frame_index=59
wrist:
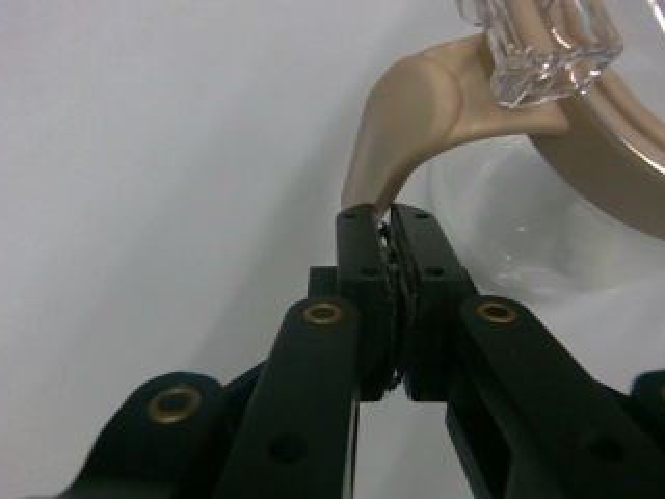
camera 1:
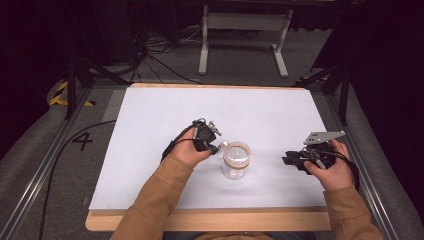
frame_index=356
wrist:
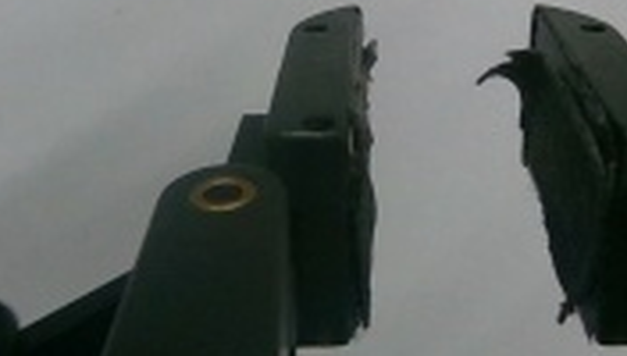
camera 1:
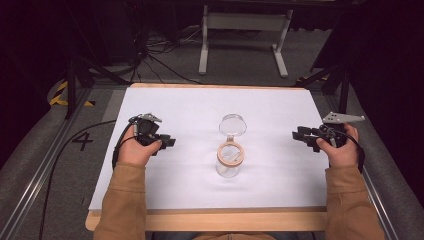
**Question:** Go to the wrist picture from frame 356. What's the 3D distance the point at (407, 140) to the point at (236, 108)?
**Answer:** 1.6 inches

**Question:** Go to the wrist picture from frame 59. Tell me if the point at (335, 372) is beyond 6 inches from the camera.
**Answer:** nope

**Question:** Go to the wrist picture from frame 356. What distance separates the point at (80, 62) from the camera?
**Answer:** 6.9 inches

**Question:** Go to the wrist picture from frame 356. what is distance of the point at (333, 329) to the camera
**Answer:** 3.3 inches

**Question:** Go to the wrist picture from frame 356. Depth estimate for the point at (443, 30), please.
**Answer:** 7.5 inches

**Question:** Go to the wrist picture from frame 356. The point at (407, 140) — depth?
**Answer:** 7.1 inches

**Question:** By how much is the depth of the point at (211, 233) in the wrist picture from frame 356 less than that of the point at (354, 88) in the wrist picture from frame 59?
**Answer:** 4.0 inches

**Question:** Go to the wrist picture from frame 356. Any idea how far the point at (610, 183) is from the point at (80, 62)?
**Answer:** 5.2 inches

